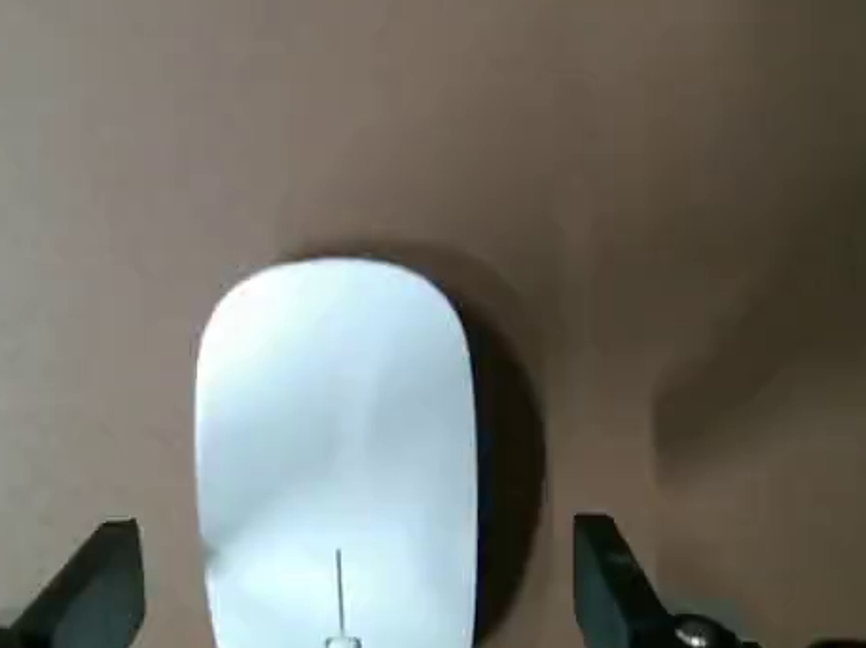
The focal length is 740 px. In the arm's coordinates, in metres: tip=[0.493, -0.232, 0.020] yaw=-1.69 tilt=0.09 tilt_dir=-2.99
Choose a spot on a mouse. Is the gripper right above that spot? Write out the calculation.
Mouse: pixel (336, 476)
Spot straight below the gripper: (364, 525)
Offset right in the picture ≈ -0.006 m
Offset up in the picture ≈ 0.012 m
Picture right, in the arm's axes = (cos(yaw), sin(yaw)) = (cos(-1.69), sin(-1.69)) = (-0.119, -0.993)
Picture up, in the arm's axes = (-sin(yaw), cos(yaw)) = (0.993, -0.119)
Move = offset right * picture right + offset up * picture up = -0.006 * (-0.119, -0.993) + 0.012 * (0.993, -0.119) = (0.013, 0.005) m
Goal = tip + move = (0.493, -0.232) + (0.013, 0.005) = (0.506, -0.227) m
Distance to move = sqrt(0.013^2 + 0.005^2) = 0.014 m
Lined up (within 0.02 m)? 0.014 < 0.02, so yes
